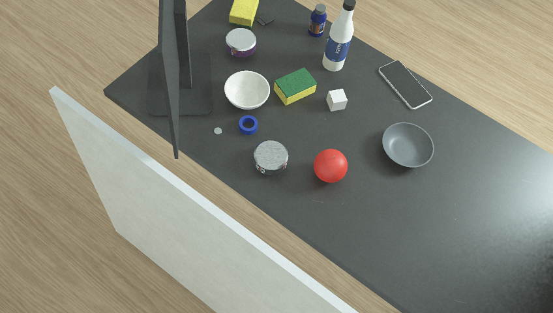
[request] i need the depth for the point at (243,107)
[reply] Approx. 131cm
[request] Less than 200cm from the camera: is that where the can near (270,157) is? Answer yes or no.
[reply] Yes
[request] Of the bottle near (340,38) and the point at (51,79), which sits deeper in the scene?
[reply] The point at (51,79)
